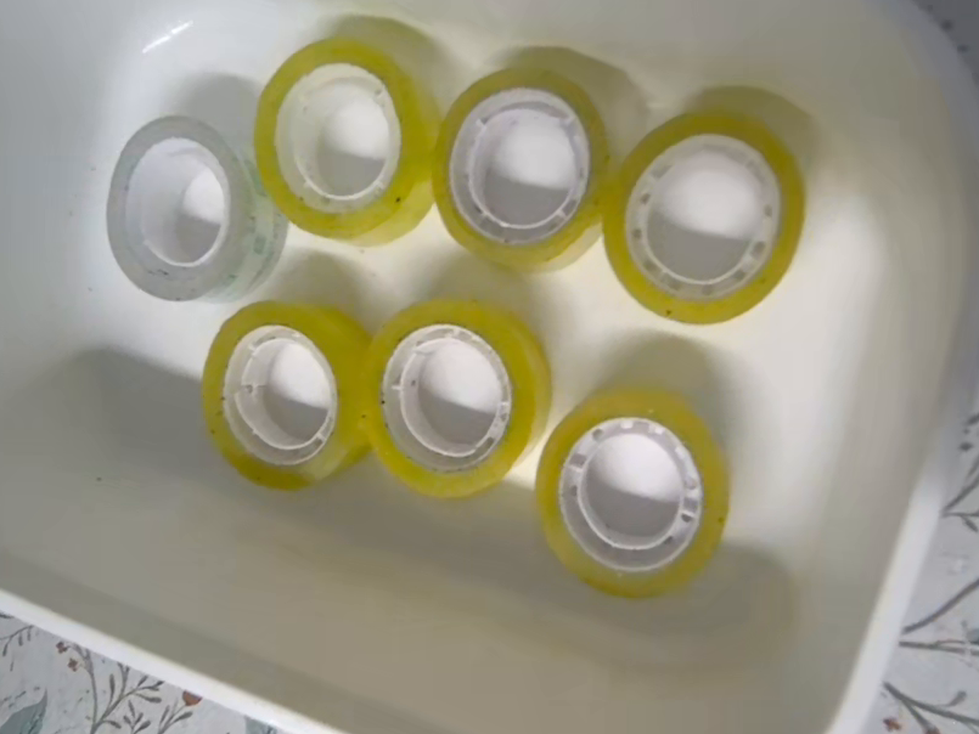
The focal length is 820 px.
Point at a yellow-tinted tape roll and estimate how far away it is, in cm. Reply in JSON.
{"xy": [283, 390], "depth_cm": 24.2}
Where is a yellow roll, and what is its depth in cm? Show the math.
Pixel: (348, 122)
Edges: (257, 131), (435, 148)
Apparent size = √((435 − 257)² + (148 − 131)²) = 179 px
Actual size ≈ 4.9 cm
Depth = focal length × actual size ÷ apparent size = 820 × 4.9 ÷ 179 = 22.4 cm
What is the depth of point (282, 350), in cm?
24.1
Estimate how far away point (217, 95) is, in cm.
23.7
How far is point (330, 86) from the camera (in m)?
0.222
